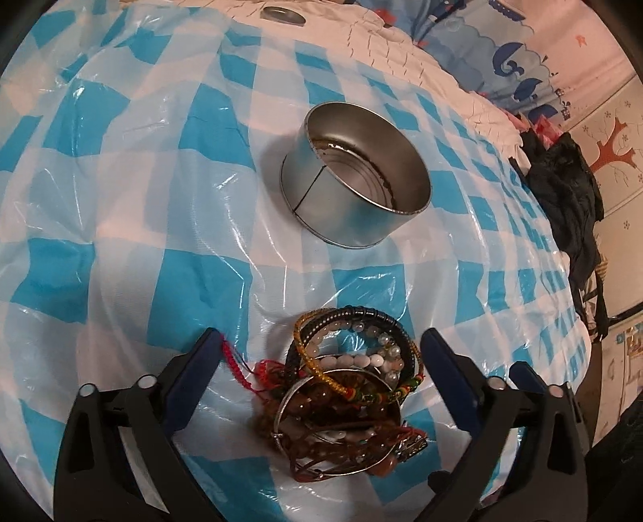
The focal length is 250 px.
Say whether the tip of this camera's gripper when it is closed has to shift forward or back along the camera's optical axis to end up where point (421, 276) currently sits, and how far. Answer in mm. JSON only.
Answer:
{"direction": "forward", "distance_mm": 43}

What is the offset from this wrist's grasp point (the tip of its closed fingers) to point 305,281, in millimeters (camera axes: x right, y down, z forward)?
(-8, -23, 16)

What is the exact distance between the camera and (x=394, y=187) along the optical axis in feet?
0.615

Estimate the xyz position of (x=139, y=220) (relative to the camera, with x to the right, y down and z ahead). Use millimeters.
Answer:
(-99, -23, 108)

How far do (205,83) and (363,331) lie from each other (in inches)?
7.53

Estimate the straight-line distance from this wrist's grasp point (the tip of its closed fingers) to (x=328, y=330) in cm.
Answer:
1.3

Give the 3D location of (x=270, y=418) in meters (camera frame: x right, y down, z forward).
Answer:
(-0.022, 0.070, 0.094)

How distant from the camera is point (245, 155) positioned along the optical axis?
5.46 inches

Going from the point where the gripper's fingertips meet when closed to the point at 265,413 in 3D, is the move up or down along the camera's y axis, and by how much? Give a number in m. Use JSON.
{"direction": "down", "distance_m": 0.034}

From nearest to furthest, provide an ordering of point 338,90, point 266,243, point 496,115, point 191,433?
point 191,433, point 266,243, point 338,90, point 496,115

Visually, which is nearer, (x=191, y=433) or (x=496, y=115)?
(x=191, y=433)

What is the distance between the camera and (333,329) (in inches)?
5.61

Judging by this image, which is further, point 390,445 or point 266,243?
point 266,243

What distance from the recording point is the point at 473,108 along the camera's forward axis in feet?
1.861

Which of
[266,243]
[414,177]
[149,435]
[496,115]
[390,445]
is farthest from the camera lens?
[496,115]

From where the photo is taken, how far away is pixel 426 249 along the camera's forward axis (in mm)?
182

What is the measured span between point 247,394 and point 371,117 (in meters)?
0.203

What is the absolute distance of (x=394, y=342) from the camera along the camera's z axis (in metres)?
0.144

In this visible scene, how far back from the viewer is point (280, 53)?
0.743 feet

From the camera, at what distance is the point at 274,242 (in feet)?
0.468

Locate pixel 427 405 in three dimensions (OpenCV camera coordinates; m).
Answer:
(0.073, 0.098, 0.136)

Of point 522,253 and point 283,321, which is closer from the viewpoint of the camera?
point 283,321

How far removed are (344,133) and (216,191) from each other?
0.113 meters

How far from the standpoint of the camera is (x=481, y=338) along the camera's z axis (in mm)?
187

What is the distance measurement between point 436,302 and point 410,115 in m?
0.256

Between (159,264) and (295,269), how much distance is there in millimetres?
78

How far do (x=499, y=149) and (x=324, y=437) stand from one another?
0.881m
